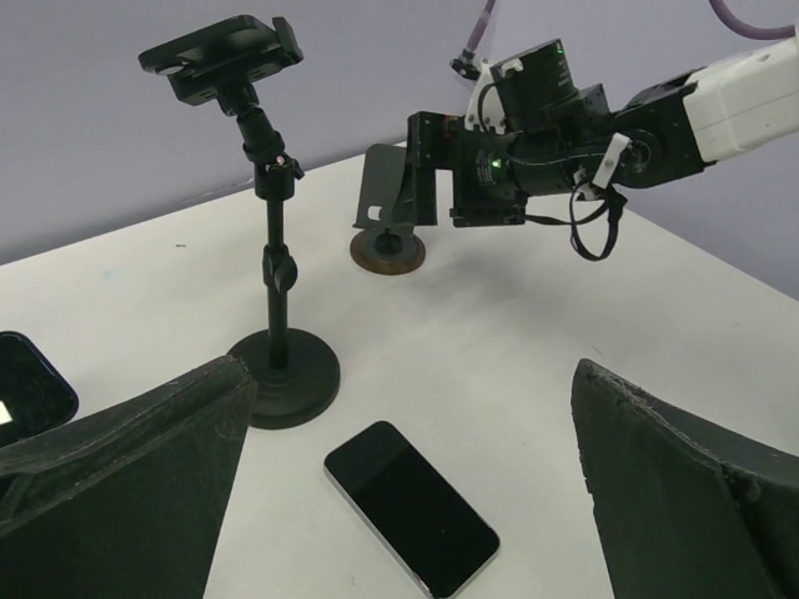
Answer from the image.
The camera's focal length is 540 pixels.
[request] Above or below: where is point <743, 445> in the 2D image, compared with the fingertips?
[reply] Below.
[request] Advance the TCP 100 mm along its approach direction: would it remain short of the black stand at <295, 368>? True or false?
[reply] True.
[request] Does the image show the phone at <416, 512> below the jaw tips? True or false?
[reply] True.
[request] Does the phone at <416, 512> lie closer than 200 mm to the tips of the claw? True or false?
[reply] False.
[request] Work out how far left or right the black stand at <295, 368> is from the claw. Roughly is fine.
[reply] Left: 118 mm.
